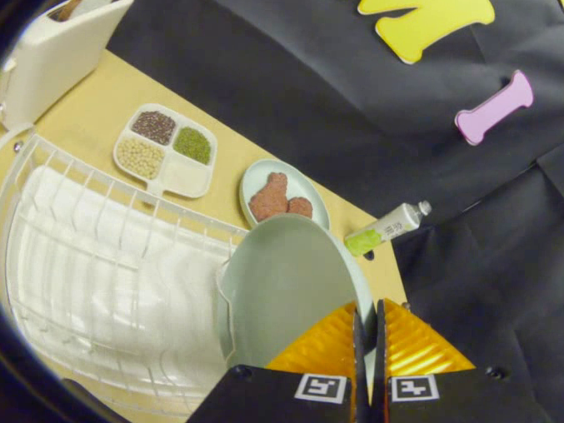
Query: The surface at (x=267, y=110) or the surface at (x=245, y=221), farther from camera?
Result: surface at (x=267, y=110)
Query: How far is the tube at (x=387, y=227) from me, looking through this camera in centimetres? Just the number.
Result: 50.4
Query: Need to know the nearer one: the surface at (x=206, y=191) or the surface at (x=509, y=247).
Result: surface at (x=206, y=191)
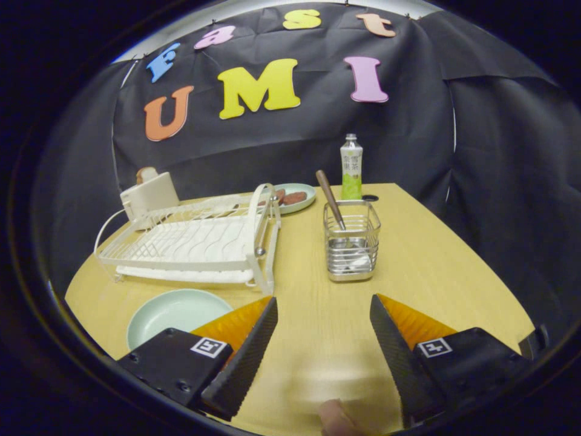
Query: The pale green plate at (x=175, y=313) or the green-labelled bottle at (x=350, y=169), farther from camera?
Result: green-labelled bottle
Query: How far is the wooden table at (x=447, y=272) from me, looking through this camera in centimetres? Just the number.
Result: 22.0
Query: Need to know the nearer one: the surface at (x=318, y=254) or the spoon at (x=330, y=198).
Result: spoon at (x=330, y=198)
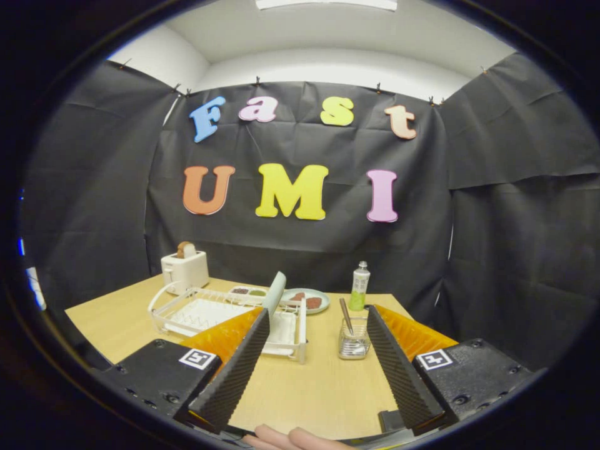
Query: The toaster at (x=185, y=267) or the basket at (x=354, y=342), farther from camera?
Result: toaster
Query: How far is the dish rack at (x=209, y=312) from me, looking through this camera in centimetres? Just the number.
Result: 53.3
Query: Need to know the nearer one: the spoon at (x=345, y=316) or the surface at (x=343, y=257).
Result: spoon at (x=345, y=316)
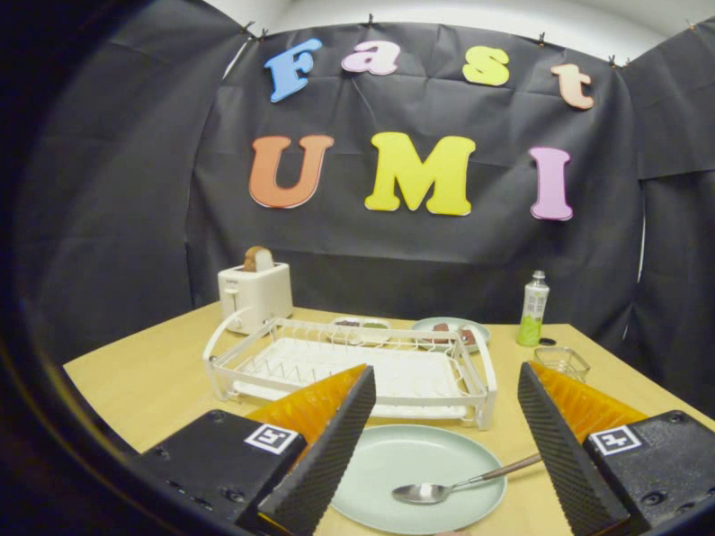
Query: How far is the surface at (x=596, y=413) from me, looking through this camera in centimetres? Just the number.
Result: 6.5
